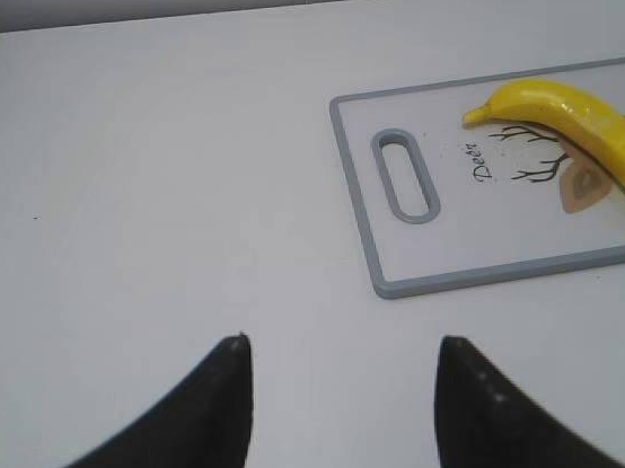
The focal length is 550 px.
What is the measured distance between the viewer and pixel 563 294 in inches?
15.22

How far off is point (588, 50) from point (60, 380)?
563 millimetres

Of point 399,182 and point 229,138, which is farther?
point 229,138

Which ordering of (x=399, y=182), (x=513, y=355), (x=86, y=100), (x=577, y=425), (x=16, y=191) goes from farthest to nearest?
(x=86, y=100) > (x=16, y=191) > (x=399, y=182) > (x=513, y=355) > (x=577, y=425)

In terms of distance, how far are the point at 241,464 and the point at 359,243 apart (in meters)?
0.323

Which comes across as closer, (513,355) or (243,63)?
(513,355)

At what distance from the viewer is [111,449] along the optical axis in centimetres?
7.7

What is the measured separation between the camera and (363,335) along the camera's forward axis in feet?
1.242

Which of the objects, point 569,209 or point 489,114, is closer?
point 569,209

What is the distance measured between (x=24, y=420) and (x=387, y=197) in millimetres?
297

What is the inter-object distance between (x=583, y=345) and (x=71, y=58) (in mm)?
576

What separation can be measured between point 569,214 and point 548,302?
8.2 cm

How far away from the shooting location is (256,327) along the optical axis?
389 mm

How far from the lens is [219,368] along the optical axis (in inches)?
3.96

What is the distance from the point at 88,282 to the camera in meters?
0.425

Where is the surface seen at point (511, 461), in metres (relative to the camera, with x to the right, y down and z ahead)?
(0.027, 0.031, 0.075)

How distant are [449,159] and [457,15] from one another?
0.786 ft

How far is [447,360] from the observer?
10.7 cm

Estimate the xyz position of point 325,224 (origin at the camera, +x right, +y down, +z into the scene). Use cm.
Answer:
(1.0, -0.7, 44.3)

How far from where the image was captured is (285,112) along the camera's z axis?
53.5 cm

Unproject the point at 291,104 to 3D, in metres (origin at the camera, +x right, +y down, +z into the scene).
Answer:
(-0.020, -0.127, 0.542)

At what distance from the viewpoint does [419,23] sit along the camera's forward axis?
61.5cm

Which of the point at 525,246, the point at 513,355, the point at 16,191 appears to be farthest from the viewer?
the point at 16,191
